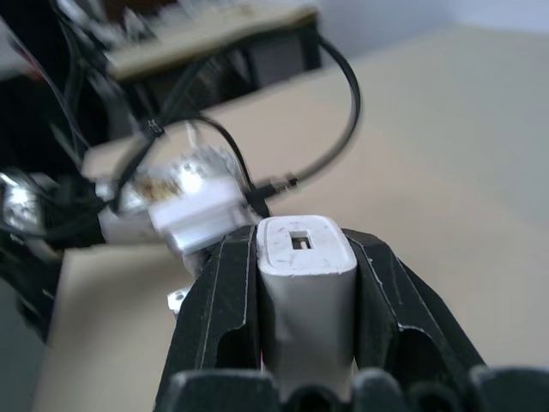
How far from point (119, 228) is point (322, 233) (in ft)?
0.77

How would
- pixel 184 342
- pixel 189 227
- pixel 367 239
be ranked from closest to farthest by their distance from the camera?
pixel 184 342
pixel 367 239
pixel 189 227

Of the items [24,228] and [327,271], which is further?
[24,228]

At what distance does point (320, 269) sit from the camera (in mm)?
69

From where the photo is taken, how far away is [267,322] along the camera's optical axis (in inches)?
2.83

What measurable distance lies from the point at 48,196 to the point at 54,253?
0.168ft

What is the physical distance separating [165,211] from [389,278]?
0.429 feet

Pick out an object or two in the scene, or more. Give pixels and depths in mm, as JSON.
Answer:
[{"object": "small white cube charger", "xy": [306, 295], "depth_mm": 69}]

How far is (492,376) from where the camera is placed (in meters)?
0.05

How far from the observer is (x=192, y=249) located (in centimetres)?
17.0

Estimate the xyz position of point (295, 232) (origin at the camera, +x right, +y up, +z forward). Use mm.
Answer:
(6, -7, 84)

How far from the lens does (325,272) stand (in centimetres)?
6.8

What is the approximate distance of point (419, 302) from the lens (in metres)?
0.06

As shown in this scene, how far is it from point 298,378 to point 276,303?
21 mm

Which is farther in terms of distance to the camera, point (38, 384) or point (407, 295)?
point (38, 384)

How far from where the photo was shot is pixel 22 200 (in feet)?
0.83

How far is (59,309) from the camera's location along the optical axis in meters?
0.32

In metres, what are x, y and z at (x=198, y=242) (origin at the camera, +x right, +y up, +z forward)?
(-0.036, -0.019, 0.170)
